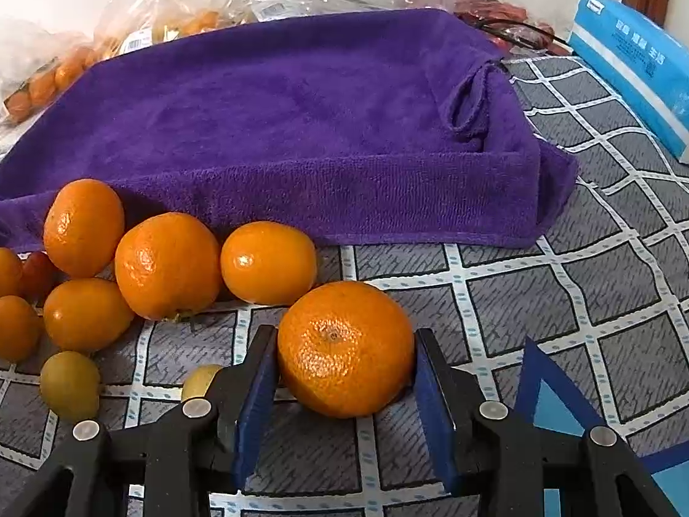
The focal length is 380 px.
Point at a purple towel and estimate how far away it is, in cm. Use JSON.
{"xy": [277, 130], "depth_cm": 21.3}
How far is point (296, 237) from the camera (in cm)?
13.3
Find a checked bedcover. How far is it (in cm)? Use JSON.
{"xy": [646, 290], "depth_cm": 11.6}
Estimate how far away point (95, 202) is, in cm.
12.2
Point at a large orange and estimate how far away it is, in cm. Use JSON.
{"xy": [345, 346], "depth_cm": 9.8}
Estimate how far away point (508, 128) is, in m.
0.156
